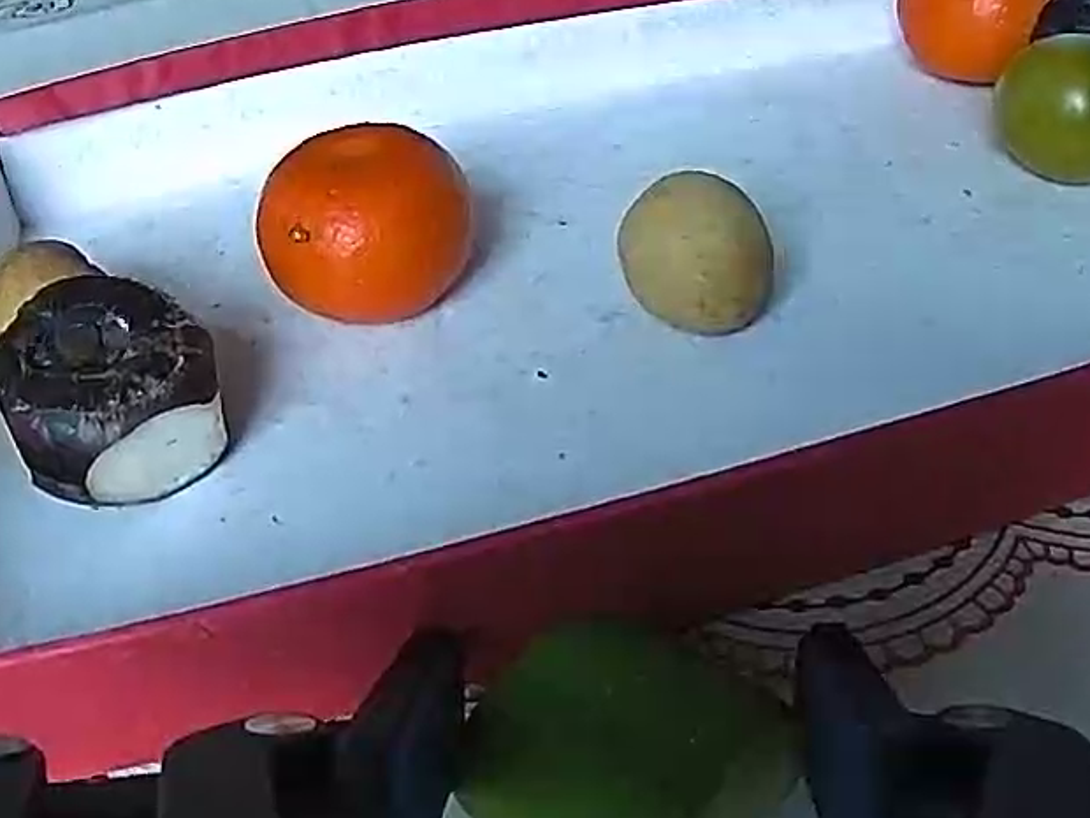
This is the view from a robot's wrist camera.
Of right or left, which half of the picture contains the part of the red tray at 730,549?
right
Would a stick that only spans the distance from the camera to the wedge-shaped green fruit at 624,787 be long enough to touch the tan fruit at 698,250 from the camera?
no
